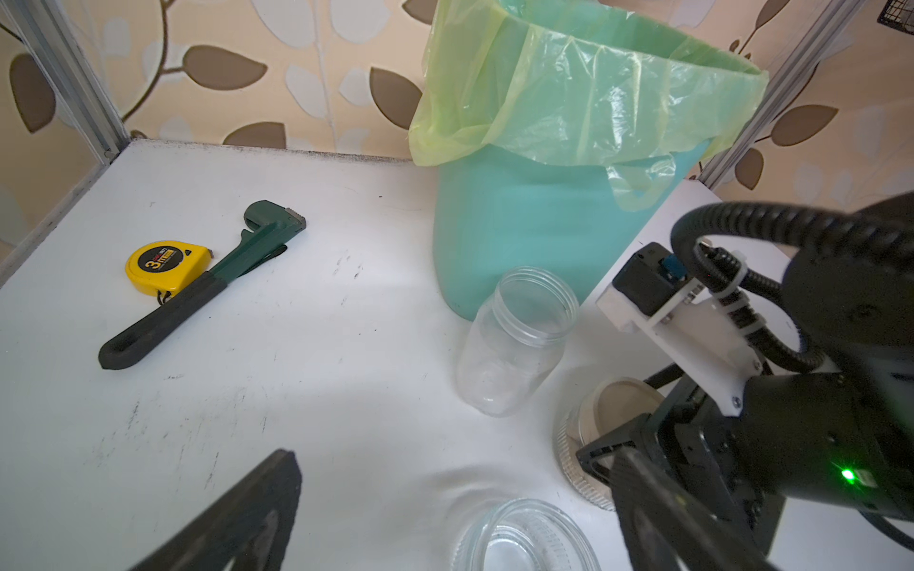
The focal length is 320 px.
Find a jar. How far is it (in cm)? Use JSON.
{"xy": [525, 319], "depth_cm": 23.3}
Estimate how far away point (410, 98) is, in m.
0.529
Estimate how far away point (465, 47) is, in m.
0.203
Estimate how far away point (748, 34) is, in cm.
58.1
